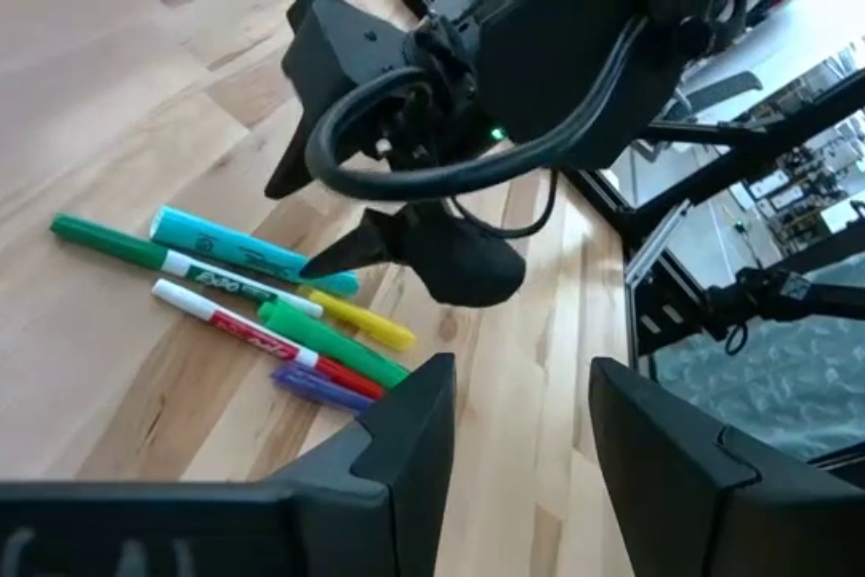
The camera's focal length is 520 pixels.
Q1. To centre the green marker @ [82, 231] in the shot, which way should the camera pan, right or left?
A1. left

Q2. From the wrist camera's view, if the gripper slides left, is it moving toward or away from the green marker @ [82, 231]?
A2. toward

